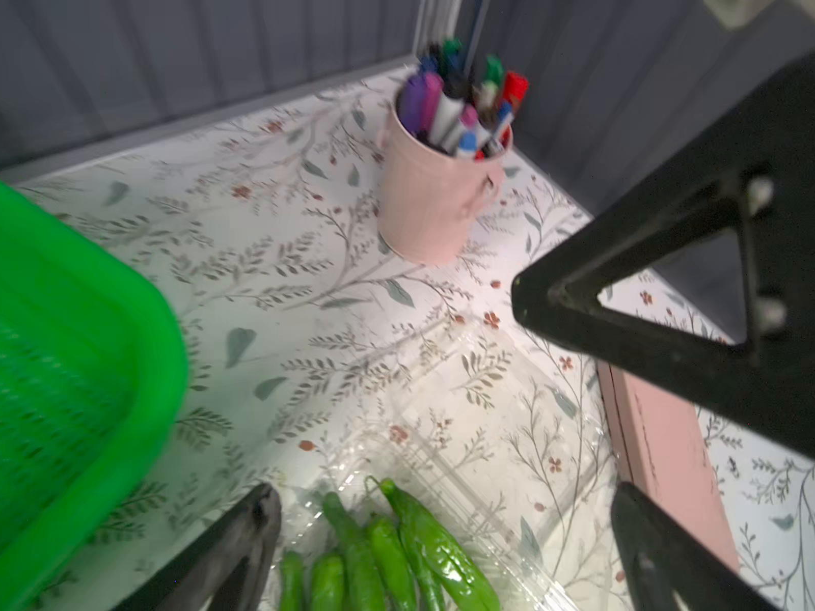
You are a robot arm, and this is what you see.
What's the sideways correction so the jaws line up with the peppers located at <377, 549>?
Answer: 1.5 inches to the left, roughly.
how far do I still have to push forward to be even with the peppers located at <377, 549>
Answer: About 2.2 inches, forward only.
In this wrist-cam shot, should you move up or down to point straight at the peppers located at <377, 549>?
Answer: Looks like down.
